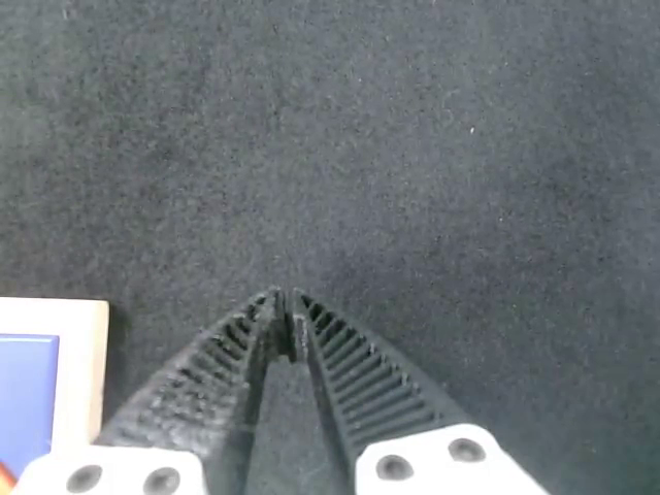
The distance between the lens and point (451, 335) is 149mm.
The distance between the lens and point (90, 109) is 158mm.
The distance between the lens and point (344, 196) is 154mm.
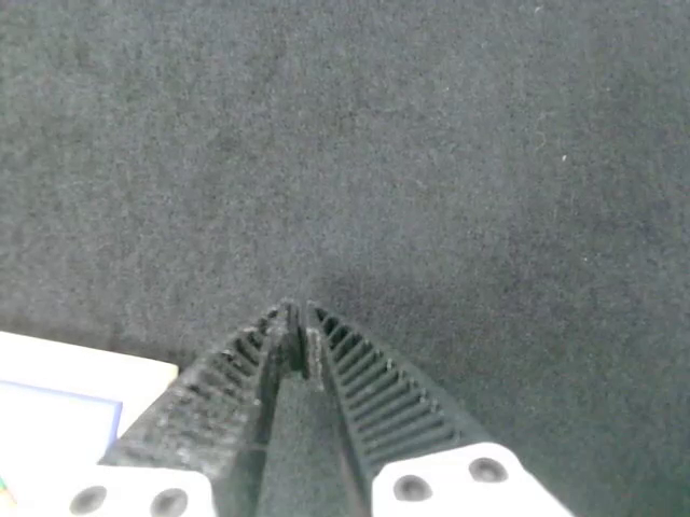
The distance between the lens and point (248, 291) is 142mm.
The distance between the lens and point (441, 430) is 86mm.
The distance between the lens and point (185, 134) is 146mm.
